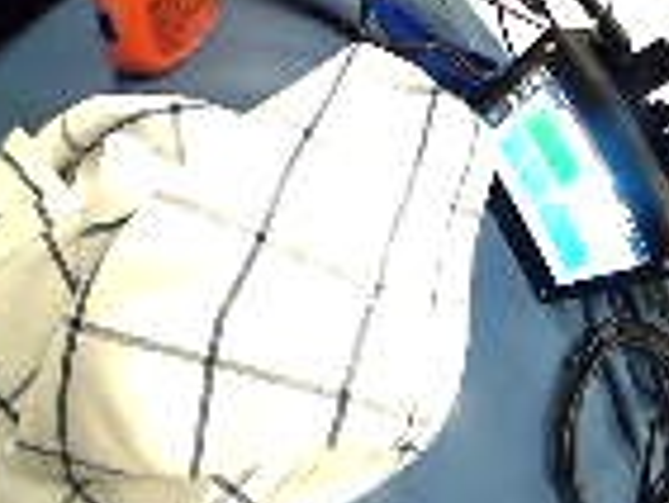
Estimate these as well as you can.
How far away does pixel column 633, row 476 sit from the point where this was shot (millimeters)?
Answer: Approximately 170 mm.
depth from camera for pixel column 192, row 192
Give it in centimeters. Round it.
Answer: About 14 cm.
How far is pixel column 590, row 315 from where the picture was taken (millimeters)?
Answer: 204 mm.
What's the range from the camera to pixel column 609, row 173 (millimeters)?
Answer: It's 134 mm away.
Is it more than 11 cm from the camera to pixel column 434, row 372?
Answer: Yes
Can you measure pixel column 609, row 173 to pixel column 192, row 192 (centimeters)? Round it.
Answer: About 18 cm, straight-line.
